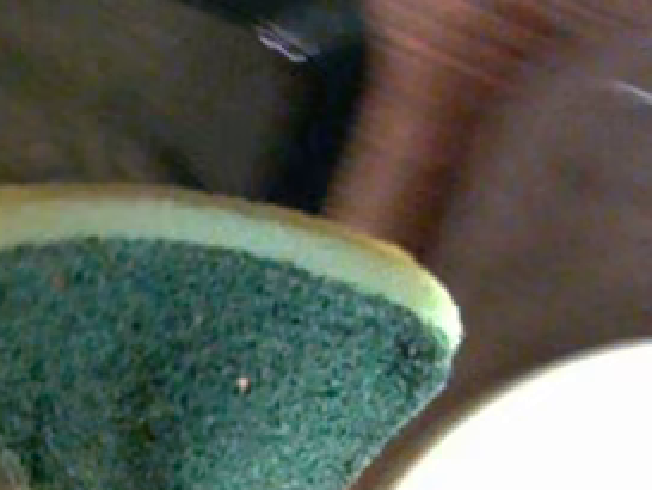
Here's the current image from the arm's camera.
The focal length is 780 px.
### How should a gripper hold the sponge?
Pinch it gently by its opposite edges, since it is soft and squashes easily.

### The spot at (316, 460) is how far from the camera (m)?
0.094

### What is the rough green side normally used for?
It is normally used for scrubbing stuck-on food and grime off dishes and surfaces.

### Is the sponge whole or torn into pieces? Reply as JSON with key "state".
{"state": "whole"}

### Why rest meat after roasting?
Resting lets the juices settle back through the meat, so less runs out when it is cut.

